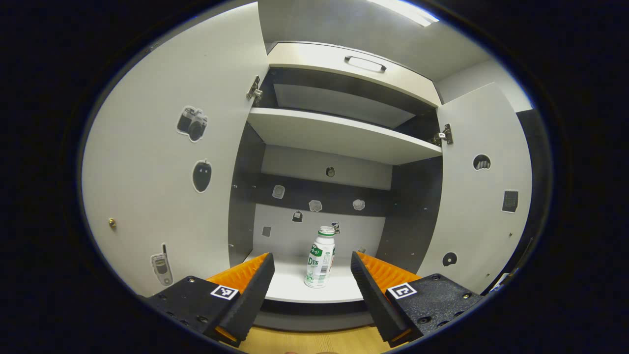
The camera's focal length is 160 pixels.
Question: Need to know the nearer one: the spot at (288, 126) or the spot at (216, 113).
Answer: the spot at (216, 113)

Question: What depth does the camera see the spot at (209, 86) at?
Answer: 0.120 m

Question: In this picture, how far from the camera is the spot at (250, 206)?
Answer: 0.441 m

Question: Between the spot at (299, 129) and the spot at (261, 117), which is at greater depth?
Answer: the spot at (299, 129)

